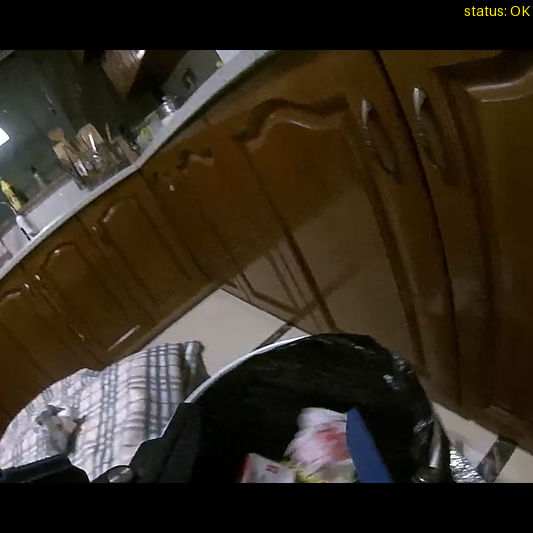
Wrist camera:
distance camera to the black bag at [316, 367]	25.6 cm
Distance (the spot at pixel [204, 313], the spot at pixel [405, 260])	124.6 cm
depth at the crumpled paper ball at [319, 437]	25.8 cm
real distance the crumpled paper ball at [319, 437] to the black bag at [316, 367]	6.6 cm
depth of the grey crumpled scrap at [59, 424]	32.1 cm
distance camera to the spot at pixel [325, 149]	47.3 cm
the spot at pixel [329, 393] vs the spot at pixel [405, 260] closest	The spot at pixel [329, 393]
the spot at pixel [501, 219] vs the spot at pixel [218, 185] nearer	The spot at pixel [501, 219]
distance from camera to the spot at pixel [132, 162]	179.4 cm
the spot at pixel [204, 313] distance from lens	159.3 cm
